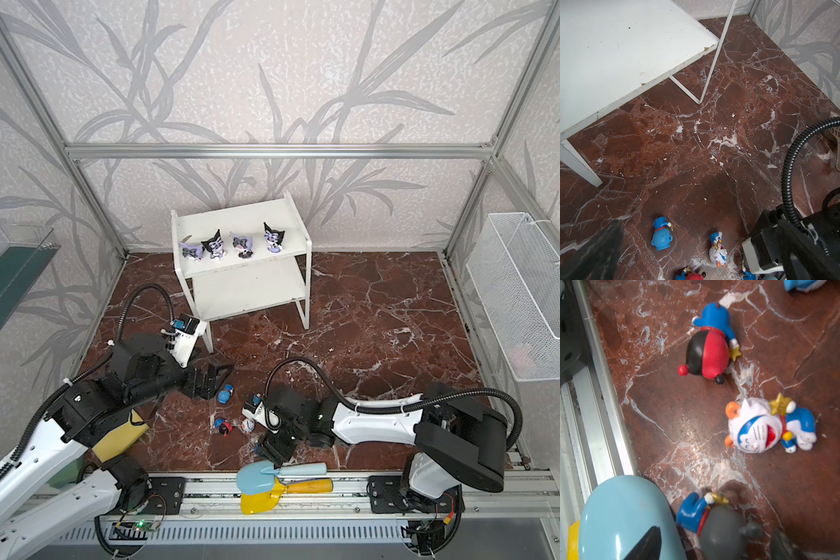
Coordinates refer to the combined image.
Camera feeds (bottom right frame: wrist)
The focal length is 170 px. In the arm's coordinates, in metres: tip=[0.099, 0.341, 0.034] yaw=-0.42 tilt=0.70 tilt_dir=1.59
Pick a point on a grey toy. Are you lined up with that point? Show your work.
Grey toy: pixel (723, 536)
Going straight down, the gripper lands at: (711, 534)
Error right in the image ≈ 0.007 m
Error up in the image ≈ 0.000 m
Image right, in the arm's axes = (cos(yaw), sin(yaw)) = (cos(-0.42), sin(-0.42)) = (0.913, -0.408)
Image up, in the arm's axes = (-sin(yaw), cos(yaw)) = (0.408, 0.913)
Move = error right · image right + error up · image up = 0.007 · (0.913, -0.408) + 0.000 · (0.408, 0.913) = (0.006, -0.003) m
Goal = tip + move = (0.099, 0.341) + (0.006, -0.003) = (0.105, 0.338) m
Distance to move = √(0.006² + (-0.003)²) = 0.007 m
Lined up (within 0.02 m)? 0.007 < 0.02, so yes
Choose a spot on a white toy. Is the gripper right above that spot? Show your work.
White toy: pixel (761, 425)
Going straight down, the gripper lands at: (711, 534)
Error right in the image ≈ 0.030 m
Error up in the image ≈ 0.054 m
Image right, in the arm's axes = (cos(yaw), sin(yaw)) = (cos(-0.42), sin(-0.42)) = (0.913, -0.408)
Image up, in the arm's axes = (-sin(yaw), cos(yaw)) = (0.408, 0.913)
Move = error right · image right + error up · image up = 0.030 · (0.913, -0.408) + 0.054 · (0.408, 0.913) = (0.049, 0.037) m
Goal = tip + move = (0.099, 0.341) + (0.049, 0.037) = (0.148, 0.378) m
Distance to move = √(0.049² + 0.037²) = 0.061 m
Lined up (within 0.02 m)? 0.061 ≥ 0.02, so no
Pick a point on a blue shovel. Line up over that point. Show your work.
Blue shovel: pixel (627, 526)
Going straight down, the gripper lands at: (711, 534)
Error right in the image ≈ -0.059 m
Error up in the image ≈ -0.002 m
Image right, in the arm's axes = (cos(yaw), sin(yaw)) = (cos(-0.42), sin(-0.42)) = (0.913, -0.408)
Image up, in the arm's axes = (-sin(yaw), cos(yaw)) = (0.408, 0.913)
Move = error right · image right + error up · image up = -0.059 · (0.913, -0.408) + (-0.002) · (0.408, 0.913) = (-0.055, 0.022) m
Goal = tip + move = (0.099, 0.341) + (-0.055, 0.022) = (0.044, 0.363) m
Distance to move = √((-0.055)² + 0.022²) = 0.059 m
Lined up before the move (within 0.02 m)? 0.059 ≥ 0.02, so no
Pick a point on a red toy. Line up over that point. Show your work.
Red toy: pixel (707, 352)
Going straight down, the gripper lands at: (711, 534)
Error right in the image ≈ -0.001 m
Error up in the image ≈ 0.099 m
Image right, in the arm's axes = (cos(yaw), sin(yaw)) = (cos(-0.42), sin(-0.42)) = (0.913, -0.408)
Image up, in the arm's axes = (-sin(yaw), cos(yaw)) = (0.408, 0.913)
Move = error right · image right + error up · image up = -0.001 · (0.913, -0.408) + 0.099 · (0.408, 0.913) = (0.039, 0.091) m
Goal = tip + move = (0.099, 0.341) + (0.039, 0.091) = (0.138, 0.432) m
Distance to move = √(0.039² + 0.091²) = 0.099 m
Lined up before the move (within 0.02 m)? 0.099 ≥ 0.02, so no
